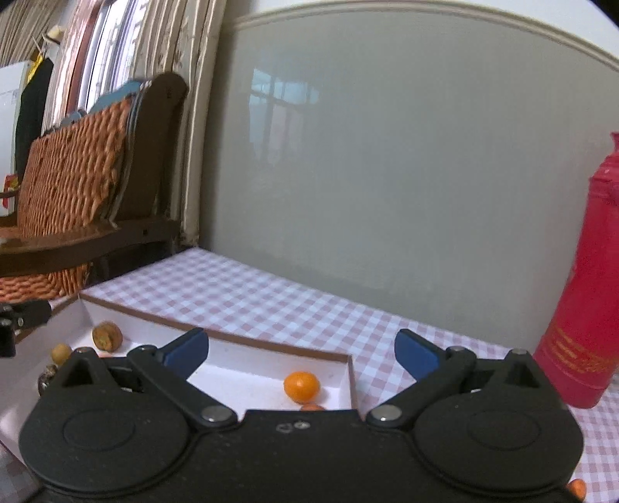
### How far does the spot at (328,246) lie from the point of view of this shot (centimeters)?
52

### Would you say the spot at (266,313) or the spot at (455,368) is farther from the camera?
spot at (266,313)

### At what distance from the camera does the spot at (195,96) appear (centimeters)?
53

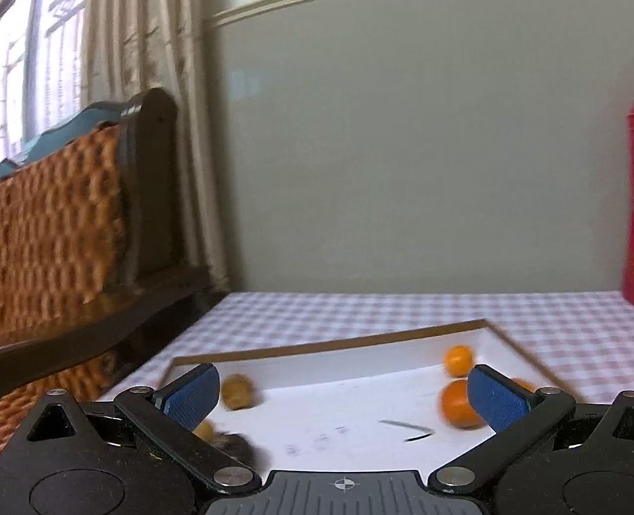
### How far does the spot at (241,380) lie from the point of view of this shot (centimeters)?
34

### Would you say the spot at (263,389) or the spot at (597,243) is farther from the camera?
spot at (597,243)

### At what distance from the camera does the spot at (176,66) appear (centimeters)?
63

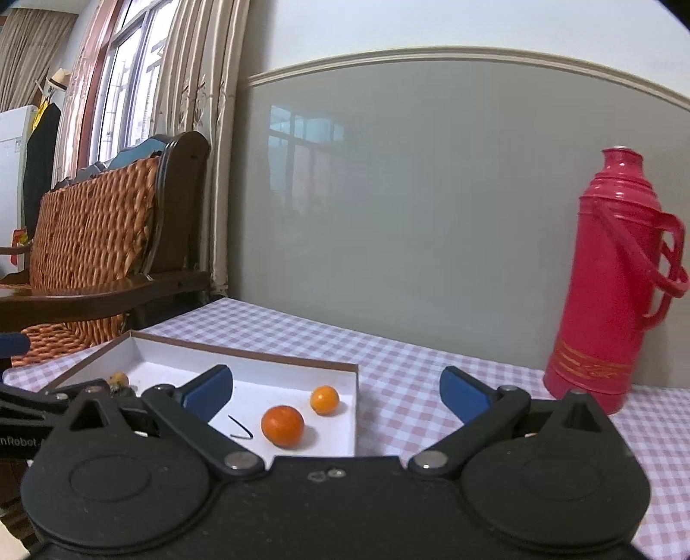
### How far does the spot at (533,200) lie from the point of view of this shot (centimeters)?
45

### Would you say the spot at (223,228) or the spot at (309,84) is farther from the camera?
spot at (223,228)

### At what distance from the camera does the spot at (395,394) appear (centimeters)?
40

